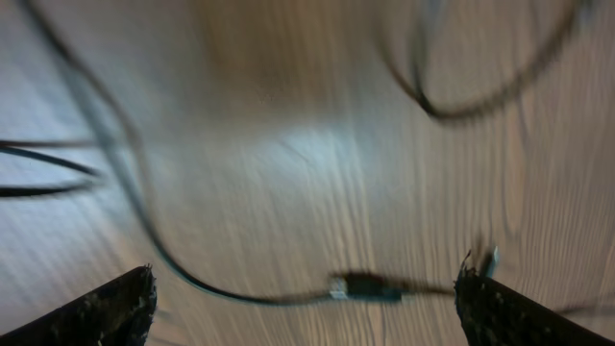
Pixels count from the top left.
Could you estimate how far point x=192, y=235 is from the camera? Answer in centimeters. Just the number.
21.4
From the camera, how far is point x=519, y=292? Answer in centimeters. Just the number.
28.1
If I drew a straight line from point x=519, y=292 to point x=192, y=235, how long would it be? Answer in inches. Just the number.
11.3
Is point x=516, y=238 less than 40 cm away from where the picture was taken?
yes
